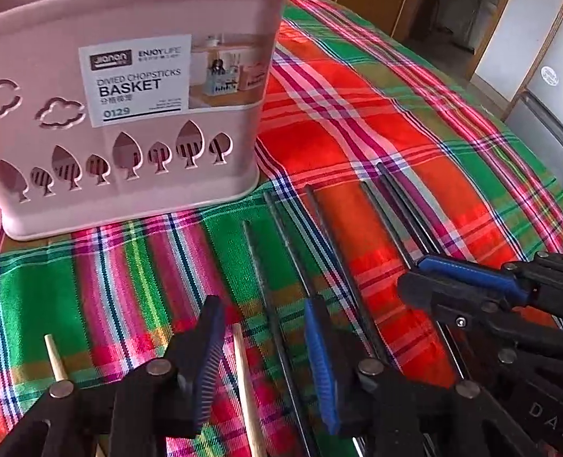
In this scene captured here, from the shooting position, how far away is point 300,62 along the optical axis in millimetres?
266

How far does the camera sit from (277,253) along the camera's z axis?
152mm

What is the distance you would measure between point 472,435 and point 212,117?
13.5 centimetres

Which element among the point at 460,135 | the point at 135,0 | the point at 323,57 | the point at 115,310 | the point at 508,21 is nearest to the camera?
the point at 135,0

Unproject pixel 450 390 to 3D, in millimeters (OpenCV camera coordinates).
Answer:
(43, 41, 68)

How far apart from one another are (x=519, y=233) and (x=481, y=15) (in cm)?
396.4

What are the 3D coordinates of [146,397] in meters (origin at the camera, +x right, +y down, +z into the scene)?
(-0.032, 0.041, 0.066)

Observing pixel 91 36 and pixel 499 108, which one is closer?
pixel 91 36

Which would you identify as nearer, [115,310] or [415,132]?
[115,310]

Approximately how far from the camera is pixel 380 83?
273 millimetres

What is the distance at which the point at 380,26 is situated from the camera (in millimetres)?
1371

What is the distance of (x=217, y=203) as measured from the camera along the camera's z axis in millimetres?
162

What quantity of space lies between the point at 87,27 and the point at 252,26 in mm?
55

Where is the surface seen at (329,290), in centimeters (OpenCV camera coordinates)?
(2.2, 2.8, 14.6)

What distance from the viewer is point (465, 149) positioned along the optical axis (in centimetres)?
23.6

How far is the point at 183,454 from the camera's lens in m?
0.095

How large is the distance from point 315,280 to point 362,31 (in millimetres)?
368

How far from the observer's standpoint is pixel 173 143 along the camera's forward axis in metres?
0.129

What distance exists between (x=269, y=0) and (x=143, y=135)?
71mm

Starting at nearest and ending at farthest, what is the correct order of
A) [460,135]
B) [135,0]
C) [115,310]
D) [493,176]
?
[135,0]
[115,310]
[493,176]
[460,135]

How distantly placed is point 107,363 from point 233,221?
0.088 meters

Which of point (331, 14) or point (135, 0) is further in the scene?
point (331, 14)

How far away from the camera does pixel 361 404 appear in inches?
2.62
